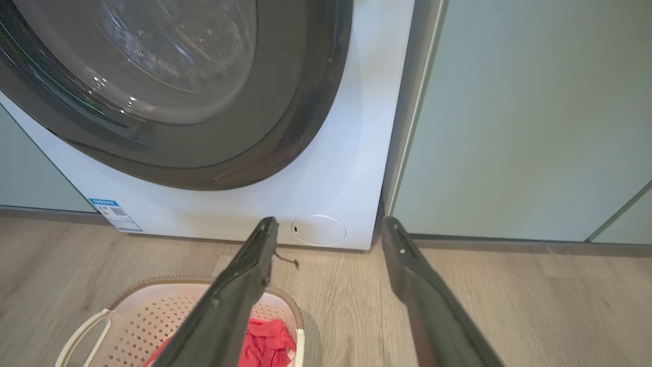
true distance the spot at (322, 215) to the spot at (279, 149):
19.1 centimeters
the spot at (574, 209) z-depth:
45.8 centimeters
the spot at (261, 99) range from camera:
30.1 centimeters
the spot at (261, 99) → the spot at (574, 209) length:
57.4 centimeters
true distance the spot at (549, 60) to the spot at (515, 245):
47.2 centimeters
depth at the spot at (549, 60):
28.7 centimeters
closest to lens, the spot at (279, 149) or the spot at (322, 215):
the spot at (279, 149)
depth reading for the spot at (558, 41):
27.2 centimeters
